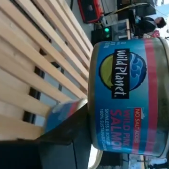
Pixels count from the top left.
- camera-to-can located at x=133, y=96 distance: 0.075 m
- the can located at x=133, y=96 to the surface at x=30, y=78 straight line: 0.139 m
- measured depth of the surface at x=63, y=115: 0.189 m
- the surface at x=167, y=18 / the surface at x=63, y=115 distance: 4.094 m
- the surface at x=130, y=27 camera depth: 3.310 m
